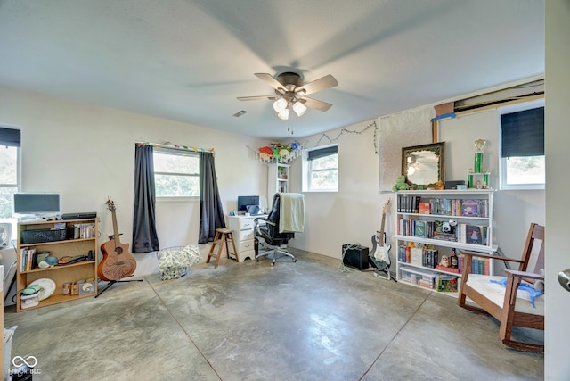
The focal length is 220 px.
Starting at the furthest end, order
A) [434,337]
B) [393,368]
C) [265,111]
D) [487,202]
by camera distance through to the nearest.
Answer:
[265,111]
[487,202]
[434,337]
[393,368]

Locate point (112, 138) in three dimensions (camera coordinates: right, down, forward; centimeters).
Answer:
(-253, -76, 322)

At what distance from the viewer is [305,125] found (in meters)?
3.99

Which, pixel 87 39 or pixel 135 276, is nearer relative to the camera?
pixel 87 39

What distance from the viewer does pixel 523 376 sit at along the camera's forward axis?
1.46 meters

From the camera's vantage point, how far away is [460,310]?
2281 millimetres

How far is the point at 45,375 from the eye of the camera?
4.89 feet

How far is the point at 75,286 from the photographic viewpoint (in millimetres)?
2697

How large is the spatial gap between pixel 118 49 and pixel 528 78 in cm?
406

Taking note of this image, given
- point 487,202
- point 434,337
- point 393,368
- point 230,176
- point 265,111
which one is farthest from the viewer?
point 230,176

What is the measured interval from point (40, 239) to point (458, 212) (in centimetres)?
489

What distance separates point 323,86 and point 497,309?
8.10 ft

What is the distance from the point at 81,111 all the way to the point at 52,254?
1885 millimetres

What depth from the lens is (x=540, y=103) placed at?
237cm

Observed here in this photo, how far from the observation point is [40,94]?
2.73 m

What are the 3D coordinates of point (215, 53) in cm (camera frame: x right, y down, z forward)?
(-62, -122, 196)

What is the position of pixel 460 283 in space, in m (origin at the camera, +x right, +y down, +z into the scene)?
(2.07, 1.10, 2.60)

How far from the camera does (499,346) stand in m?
1.74

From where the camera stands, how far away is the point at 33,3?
1.44m

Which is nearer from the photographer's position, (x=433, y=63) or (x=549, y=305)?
(x=549, y=305)

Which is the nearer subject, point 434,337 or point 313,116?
point 434,337

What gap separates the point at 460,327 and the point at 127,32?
3760mm

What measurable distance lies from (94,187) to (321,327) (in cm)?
344
